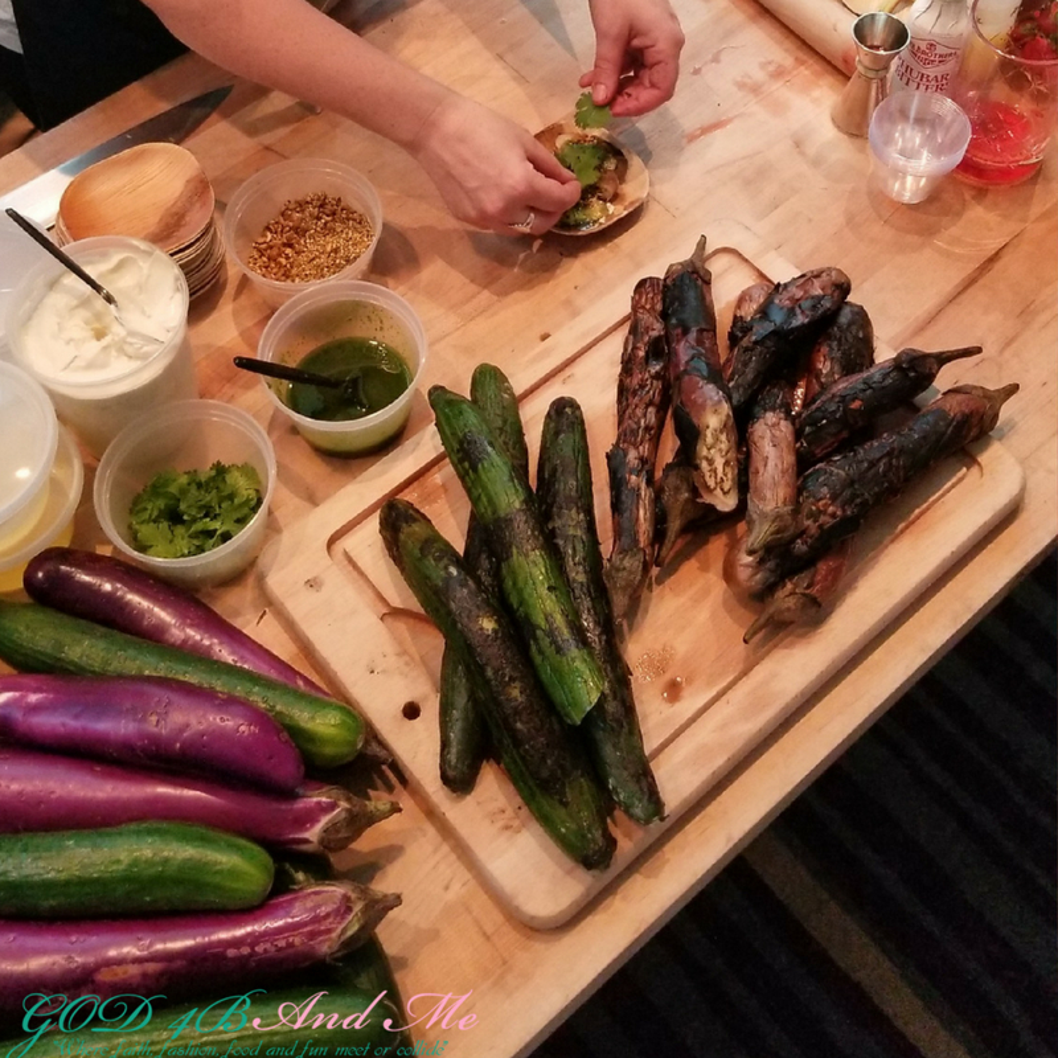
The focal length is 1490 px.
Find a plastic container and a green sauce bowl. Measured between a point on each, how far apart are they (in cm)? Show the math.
Plastic container: at (184, 452), depth ≈ 99.5 cm
Green sauce bowl: at (335, 325), depth ≈ 104.0 cm
Difference across the image ≈ 13.2 cm
Depth difference = 104.0 - 99.5 = 4.5 cm
Straight-line distance = √(difference across the image² + depth difference²) = √(13.2² + 4.5²) = 13.9 cm
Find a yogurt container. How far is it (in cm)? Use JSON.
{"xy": [105, 341], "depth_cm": 93.9}
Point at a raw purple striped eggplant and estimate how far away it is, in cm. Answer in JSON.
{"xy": [150, 611], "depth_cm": 90.4}
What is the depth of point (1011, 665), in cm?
129.9
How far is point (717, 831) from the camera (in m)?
0.891
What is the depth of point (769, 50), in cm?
118.9
